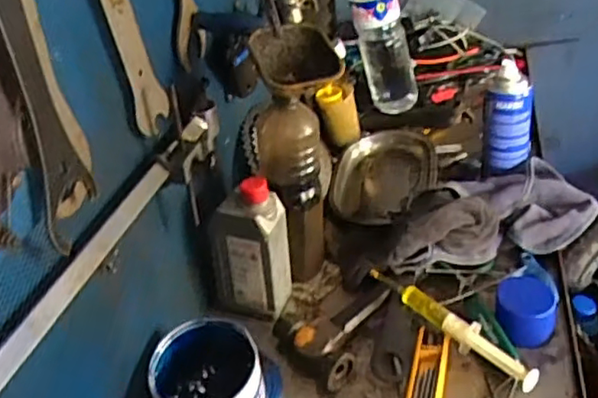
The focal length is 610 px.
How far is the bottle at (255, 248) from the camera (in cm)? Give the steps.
Edges: (251, 176), (263, 318)
Physical size ≈ 17.0 cm
Apparent size = sqrt((263 - 251)^2 + (318 - 176)^2) = 143 px
Distance from the camera = focal length * physical size / apparent size = 610 * 17.0 / 143 = 72.5 cm
